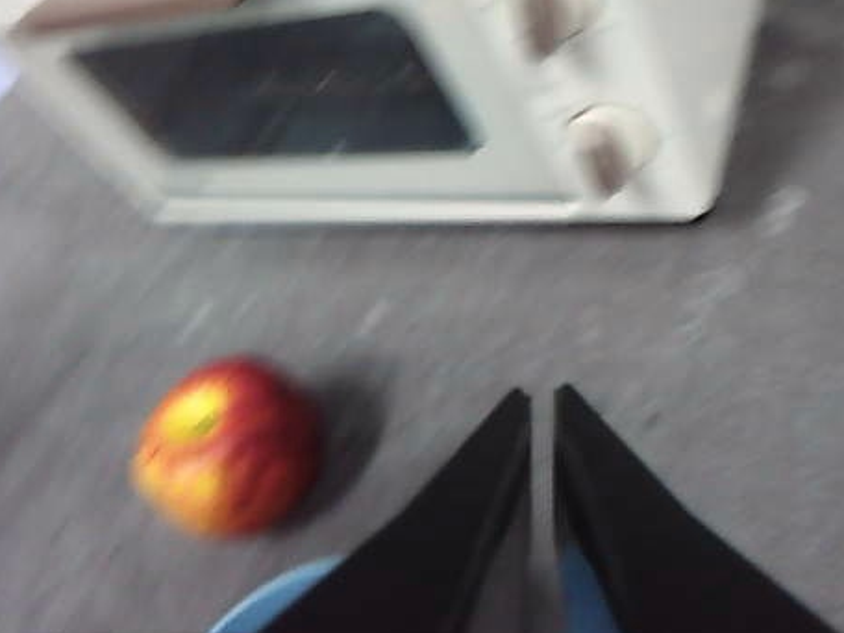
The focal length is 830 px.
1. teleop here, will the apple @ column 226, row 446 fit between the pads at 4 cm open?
No
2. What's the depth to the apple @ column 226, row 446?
Approx. 338 mm
